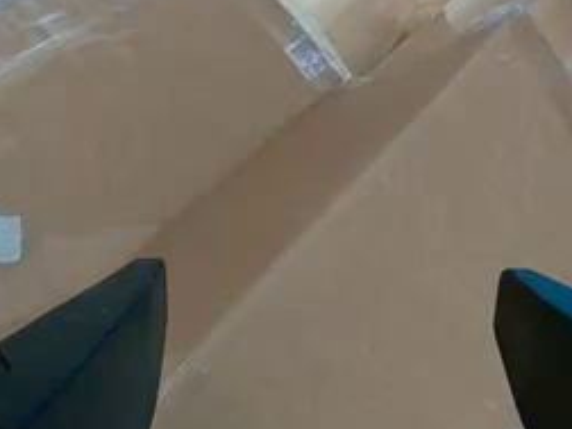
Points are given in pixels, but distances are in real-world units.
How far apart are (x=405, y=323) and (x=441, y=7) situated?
29.2 centimetres

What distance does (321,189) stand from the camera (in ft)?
0.631

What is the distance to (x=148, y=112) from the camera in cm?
27.5

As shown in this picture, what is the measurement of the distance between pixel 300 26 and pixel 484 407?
0.681 ft

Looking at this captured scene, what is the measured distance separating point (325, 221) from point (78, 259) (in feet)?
0.328

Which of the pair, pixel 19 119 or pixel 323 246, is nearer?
pixel 323 246

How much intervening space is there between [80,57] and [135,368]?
197mm

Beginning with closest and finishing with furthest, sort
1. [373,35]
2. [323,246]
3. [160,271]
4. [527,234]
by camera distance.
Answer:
1. [160,271]
2. [323,246]
3. [527,234]
4. [373,35]

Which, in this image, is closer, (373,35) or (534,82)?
(534,82)

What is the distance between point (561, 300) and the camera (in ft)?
0.305

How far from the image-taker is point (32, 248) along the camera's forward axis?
23.2cm

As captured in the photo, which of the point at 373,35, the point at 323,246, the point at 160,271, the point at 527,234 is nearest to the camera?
the point at 160,271

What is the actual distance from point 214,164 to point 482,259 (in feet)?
0.383

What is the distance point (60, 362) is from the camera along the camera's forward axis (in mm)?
73

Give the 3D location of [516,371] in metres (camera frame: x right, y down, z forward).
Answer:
(0.030, 0.021, 0.099)

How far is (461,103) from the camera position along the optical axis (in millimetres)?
229

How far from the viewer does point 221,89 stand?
0.988 ft

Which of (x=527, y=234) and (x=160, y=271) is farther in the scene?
(x=527, y=234)

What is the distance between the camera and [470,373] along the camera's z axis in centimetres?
19.9

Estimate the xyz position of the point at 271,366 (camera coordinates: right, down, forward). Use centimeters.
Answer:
(-0.3, 3.2, 15.8)

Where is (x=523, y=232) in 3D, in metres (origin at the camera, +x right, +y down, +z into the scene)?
(0.073, 0.005, 0.231)

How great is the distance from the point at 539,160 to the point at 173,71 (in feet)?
0.461

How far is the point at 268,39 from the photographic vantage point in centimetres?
32.8
